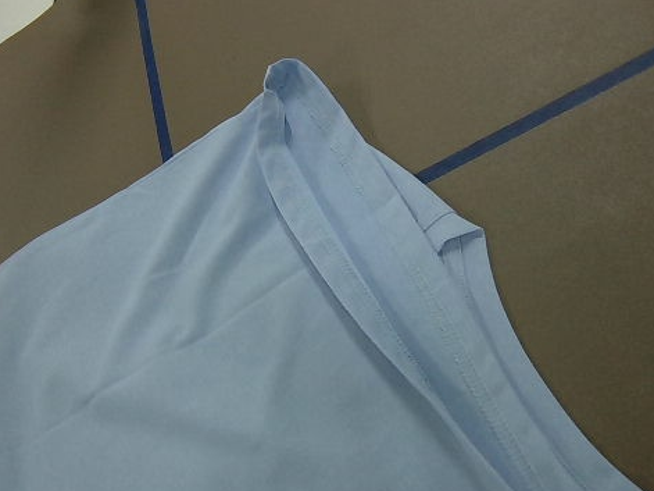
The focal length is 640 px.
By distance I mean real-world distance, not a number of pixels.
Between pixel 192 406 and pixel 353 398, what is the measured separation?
107 millimetres

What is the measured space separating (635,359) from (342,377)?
15.0cm

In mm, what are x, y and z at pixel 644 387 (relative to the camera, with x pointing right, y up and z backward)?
(144, -64, -285)

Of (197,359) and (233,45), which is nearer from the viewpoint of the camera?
(197,359)

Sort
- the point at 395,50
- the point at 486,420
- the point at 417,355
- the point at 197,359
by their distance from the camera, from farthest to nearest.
1. the point at 395,50
2. the point at 197,359
3. the point at 417,355
4. the point at 486,420

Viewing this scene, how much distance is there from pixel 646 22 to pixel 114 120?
1.333 feet

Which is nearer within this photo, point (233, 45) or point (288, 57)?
point (288, 57)

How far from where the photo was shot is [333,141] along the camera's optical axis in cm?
42.6

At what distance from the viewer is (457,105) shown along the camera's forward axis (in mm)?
396

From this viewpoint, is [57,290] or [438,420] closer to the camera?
[438,420]

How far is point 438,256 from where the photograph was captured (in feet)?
1.171

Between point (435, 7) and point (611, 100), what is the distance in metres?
0.147

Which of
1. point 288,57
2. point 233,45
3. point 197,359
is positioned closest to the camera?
point 197,359

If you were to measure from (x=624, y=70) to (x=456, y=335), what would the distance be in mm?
177

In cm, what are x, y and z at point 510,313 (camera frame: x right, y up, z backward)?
(9.5, -3.5, -32.7)

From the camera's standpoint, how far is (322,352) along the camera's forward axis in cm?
36.6

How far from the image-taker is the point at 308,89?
1.500 ft

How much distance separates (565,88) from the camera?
0.366 m

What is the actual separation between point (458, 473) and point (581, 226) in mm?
140

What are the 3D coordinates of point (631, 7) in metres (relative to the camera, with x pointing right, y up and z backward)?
(0.178, 0.139, -0.369)

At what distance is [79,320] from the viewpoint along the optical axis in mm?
464

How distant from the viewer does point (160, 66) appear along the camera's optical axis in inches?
21.64

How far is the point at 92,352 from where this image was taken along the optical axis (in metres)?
0.446
